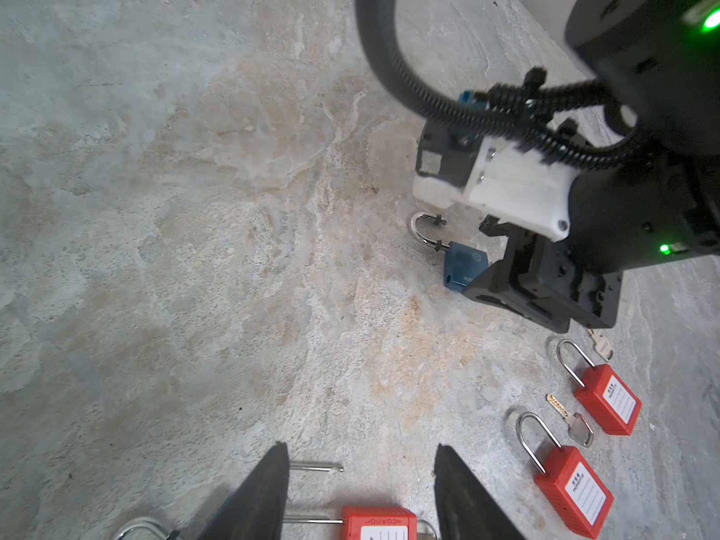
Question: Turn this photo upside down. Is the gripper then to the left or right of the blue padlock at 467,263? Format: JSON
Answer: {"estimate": "right"}

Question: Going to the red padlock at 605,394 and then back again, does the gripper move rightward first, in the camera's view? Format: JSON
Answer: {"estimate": "yes"}

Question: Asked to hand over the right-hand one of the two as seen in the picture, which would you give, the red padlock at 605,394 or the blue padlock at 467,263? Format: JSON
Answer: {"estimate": "the red padlock"}

